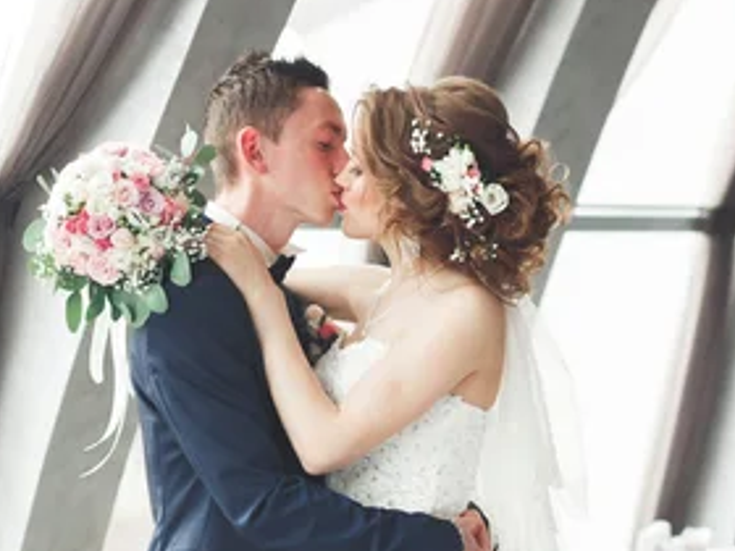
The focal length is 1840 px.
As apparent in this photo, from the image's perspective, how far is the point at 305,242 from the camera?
18.8 ft

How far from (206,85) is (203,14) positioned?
18cm

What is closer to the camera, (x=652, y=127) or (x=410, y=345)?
(x=410, y=345)

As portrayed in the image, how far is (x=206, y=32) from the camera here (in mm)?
4530

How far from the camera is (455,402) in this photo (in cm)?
312

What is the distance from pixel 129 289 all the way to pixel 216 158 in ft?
1.40

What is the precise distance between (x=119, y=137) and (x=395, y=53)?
150cm

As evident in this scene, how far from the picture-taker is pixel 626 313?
733cm

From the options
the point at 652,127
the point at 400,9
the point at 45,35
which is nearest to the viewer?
the point at 45,35

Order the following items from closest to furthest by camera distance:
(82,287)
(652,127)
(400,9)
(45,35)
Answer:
1. (82,287)
2. (45,35)
3. (400,9)
4. (652,127)

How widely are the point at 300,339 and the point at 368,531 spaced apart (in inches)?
16.8

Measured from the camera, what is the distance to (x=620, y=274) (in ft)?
23.9

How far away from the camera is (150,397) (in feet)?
9.89

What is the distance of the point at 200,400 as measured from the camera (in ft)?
9.63

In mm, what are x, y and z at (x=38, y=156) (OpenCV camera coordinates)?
(-815, -295, 4535)

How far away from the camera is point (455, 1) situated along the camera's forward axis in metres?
5.55

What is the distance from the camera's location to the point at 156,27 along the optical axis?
4609 mm

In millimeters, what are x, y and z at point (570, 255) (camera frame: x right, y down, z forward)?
(789, -76, 7168)

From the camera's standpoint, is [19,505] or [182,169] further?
[19,505]

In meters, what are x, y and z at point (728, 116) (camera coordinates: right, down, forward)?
(1.36, -0.60, 6.98)

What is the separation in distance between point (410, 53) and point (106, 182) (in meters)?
2.85

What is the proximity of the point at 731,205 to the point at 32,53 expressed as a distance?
11.8 ft

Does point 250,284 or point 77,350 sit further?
point 77,350
